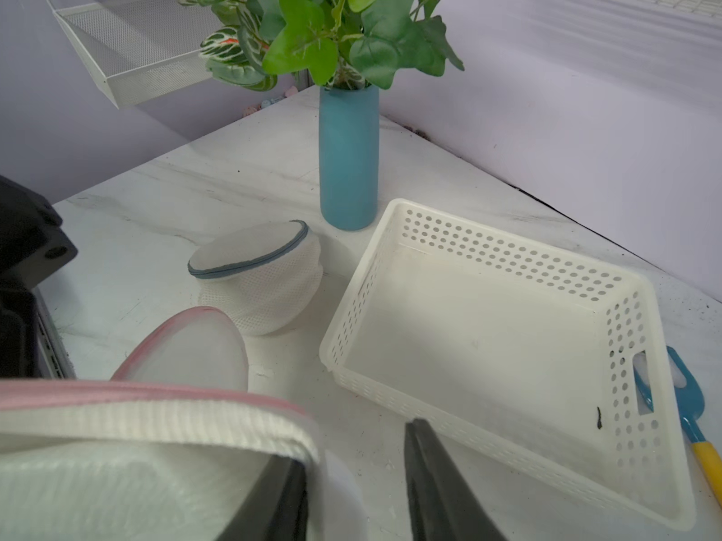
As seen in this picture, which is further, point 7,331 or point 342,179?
point 342,179

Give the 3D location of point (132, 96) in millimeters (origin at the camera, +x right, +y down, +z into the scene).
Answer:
(-355, -252, 460)

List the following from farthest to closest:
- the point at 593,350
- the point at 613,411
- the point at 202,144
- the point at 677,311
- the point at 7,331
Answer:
1. the point at 202,144
2. the point at 677,311
3. the point at 593,350
4. the point at 613,411
5. the point at 7,331

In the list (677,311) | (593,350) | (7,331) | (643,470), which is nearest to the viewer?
(7,331)

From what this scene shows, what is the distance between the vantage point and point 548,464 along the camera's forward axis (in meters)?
0.271

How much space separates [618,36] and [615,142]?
0.126m

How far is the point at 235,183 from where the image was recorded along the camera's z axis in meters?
0.582

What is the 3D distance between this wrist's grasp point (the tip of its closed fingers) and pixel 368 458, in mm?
283

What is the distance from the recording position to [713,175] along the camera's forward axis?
392 mm

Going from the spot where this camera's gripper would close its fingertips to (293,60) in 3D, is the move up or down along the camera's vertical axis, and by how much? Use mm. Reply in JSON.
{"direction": "up", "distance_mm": 194}

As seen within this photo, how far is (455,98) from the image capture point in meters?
0.578

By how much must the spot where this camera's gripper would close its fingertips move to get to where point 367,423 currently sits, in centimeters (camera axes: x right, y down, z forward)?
(0.9, 11.8, 26.2)

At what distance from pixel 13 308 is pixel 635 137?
632 mm

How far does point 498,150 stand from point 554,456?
0.466 meters

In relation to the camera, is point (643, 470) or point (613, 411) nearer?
point (643, 470)

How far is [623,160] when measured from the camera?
448mm

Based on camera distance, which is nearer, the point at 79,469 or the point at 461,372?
the point at 79,469

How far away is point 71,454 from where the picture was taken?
0.273 feet

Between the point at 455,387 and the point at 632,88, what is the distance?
1.425 feet

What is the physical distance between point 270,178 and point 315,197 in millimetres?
106

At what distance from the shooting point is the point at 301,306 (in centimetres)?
40.3

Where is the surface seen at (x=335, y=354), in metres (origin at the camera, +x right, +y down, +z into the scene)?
(-0.029, 0.089, 0.349)

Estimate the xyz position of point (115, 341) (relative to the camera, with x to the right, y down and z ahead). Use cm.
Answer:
(-32.9, 8.8, 40.4)

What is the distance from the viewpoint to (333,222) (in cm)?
50.8

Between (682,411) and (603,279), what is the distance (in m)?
0.156

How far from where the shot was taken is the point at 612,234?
1.681ft

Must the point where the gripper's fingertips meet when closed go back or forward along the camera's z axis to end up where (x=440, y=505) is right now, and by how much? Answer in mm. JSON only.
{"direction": "back", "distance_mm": 32}
